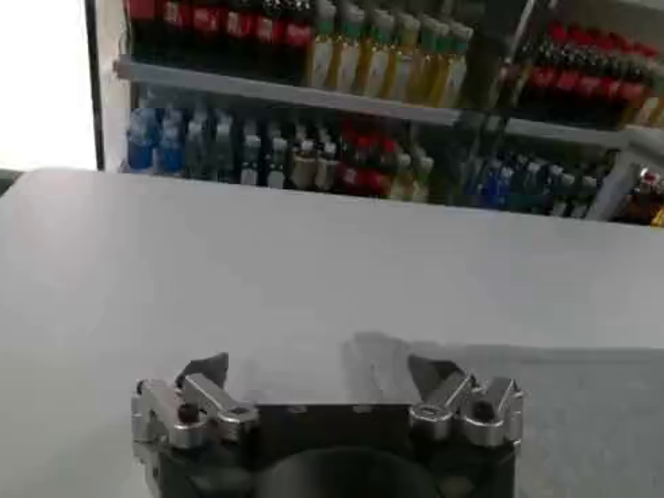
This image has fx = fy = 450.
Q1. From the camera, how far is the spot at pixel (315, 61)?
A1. It's roughly 1105 millimeters from the lens.

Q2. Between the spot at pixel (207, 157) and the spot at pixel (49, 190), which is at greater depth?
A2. The more distant is the spot at pixel (207, 157).

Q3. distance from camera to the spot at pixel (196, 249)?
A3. That's 338 millimeters.

